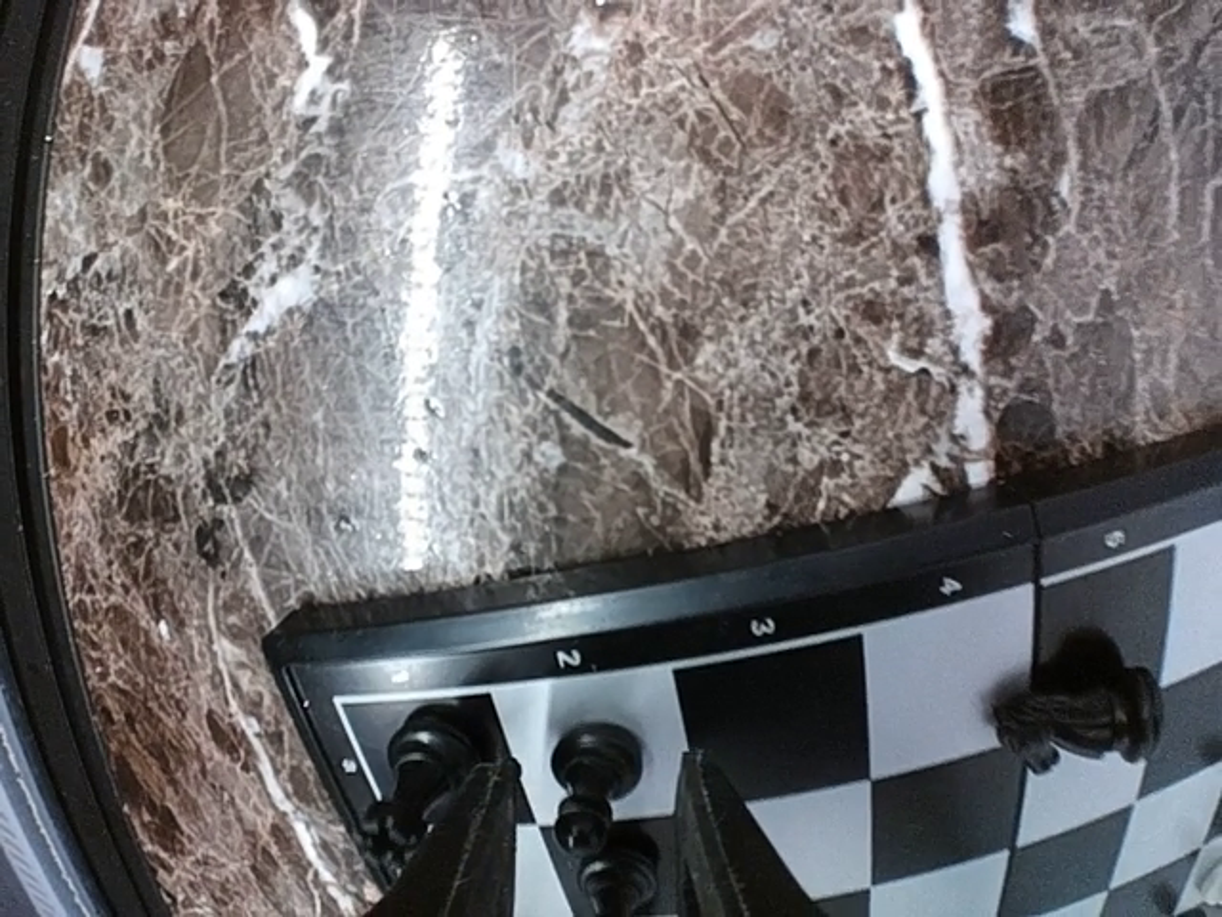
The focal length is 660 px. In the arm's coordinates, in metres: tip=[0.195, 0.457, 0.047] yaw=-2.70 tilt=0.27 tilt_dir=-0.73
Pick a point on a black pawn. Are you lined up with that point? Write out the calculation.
Black pawn: at (592, 761)
Going straight down, the gripper lands at: (601, 758)
Gap right in the picture ≈ -0.002 m
Gap up in the picture ≈ -0.001 m
Picture right, in the arm's axes = (cos(yaw), sin(yaw)) = (cos(-2.70), sin(-2.70)) = (-0.904, -0.427)
Picture up, in the arm's axes = (-sin(yaw), cos(yaw)) = (0.427, -0.904)
Move = gap right · picture right + gap up · picture up = -0.002 · (-0.904, -0.427) + (-0.001) · (0.427, -0.904) = (0.001, 0.002) m
Goal = tip + move = (0.195, 0.457) + (0.001, 0.002) = (0.196, 0.459) m
Distance to move = √(0.001² + 0.002²) = 0.002 m
Lined up (within 0.02 m)? 0.002 < 0.02, so yes
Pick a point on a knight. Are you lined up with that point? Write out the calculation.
Knight: at (1079, 717)
Going straight down, the gripper lands at: (601, 758)
Gap right in the picture ≈ 0.084 m
Gap up in the picture ≈ 0.008 m
Picture right, in the arm's axes = (cos(yaw), sin(yaw)) = (cos(-2.70), sin(-2.70)) = (-0.904, -0.427)
Picture up, in the arm's axes = (-sin(yaw), cos(yaw)) = (0.427, -0.904)
Move = gap right · picture right + gap up · picture up = 0.084 · (-0.904, -0.427) + 0.008 · (0.427, -0.904) = (-0.073, -0.043) m
Goal = tip + move = (0.195, 0.457) + (-0.073, -0.043) = (0.122, 0.414) m
Distance to move = √((-0.073)² + (-0.043)²) = 0.085 m
Lined up (within 0.02 m)? 0.085 ≥ 0.02, so no
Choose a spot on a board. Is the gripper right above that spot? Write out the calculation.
Board: at (764, 583)
Going straight down, the gripper lands at: (601, 758)
Gap right in the picture ≈ 0.025 m
Gap up in the picture ≈ 0.030 m
Picture right, in the arm's axes = (cos(yaw), sin(yaw)) = (cos(-2.70), sin(-2.70)) = (-0.904, -0.427)
Picture up, in the arm's axes = (-sin(yaw), cos(yaw)) = (0.427, -0.904)
Move = gap right · picture right + gap up · picture up = 0.025 · (-0.904, -0.427) + 0.030 · (0.427, -0.904) = (-0.010, -0.038) m
Goal = tip + move = (0.195, 0.457) + (-0.010, -0.038) = (0.185, 0.419) m
Distance to move = √((-0.010)² + (-0.038)²) = 0.039 m
Lined up (within 0.02 m)? 0.039 ≥ 0.02, so no
